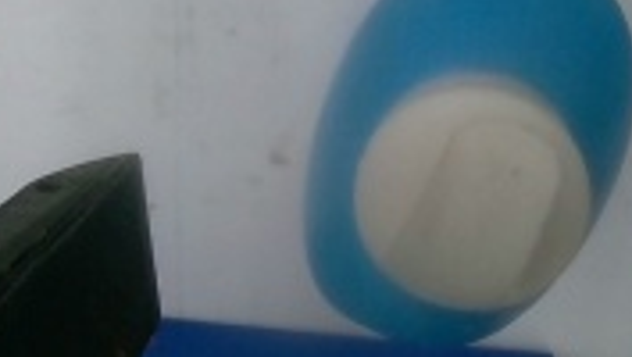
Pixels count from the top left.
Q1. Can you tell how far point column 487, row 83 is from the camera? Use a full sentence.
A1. Relative to the camera, point column 487, row 83 sits at a depth of 10.5 centimeters.

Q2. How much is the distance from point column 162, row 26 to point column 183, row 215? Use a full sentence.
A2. Point column 162, row 26 and point column 183, row 215 sit about 7.7 centimeters from each other.

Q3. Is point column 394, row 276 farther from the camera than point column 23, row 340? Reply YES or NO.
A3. YES.

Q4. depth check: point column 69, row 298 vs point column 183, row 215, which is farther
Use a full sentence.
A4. Between point column 69, row 298 and point column 183, row 215, the more distant from the lens is point column 183, row 215.

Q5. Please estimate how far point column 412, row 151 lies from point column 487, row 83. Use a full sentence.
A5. The vector from point column 412, row 151 to point column 487, row 83 has a length of 1.5 centimeters.

